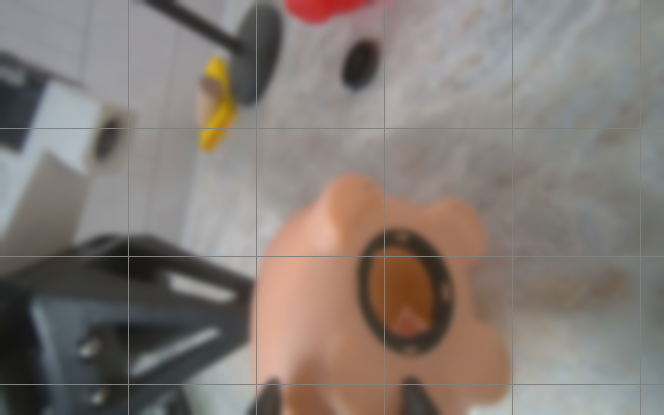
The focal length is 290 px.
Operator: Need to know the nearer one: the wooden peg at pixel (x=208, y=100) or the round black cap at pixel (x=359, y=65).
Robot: Pretty sure it's the round black cap.
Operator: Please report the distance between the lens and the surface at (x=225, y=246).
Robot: It's about 408 millimeters away.
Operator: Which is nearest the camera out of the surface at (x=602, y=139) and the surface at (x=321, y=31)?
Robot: The surface at (x=602, y=139), I think.
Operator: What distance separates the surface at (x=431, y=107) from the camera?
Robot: Estimated at 194 millimeters.
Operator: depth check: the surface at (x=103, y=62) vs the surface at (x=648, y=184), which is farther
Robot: The surface at (x=103, y=62) is deeper.
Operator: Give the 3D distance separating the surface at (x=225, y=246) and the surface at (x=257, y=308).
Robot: Best guess: 310 millimeters.
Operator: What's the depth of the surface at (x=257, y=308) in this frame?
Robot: Roughly 121 millimeters.
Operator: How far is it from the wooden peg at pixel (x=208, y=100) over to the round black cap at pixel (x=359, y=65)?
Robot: It's about 266 millimeters.
